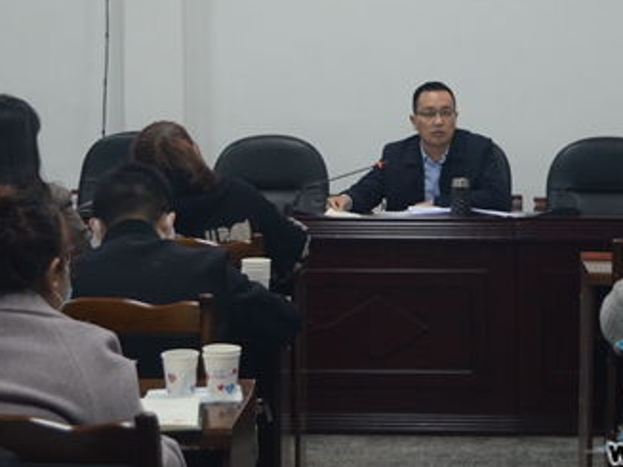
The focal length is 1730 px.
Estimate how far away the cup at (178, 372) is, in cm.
337.0
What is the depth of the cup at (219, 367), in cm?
335.0
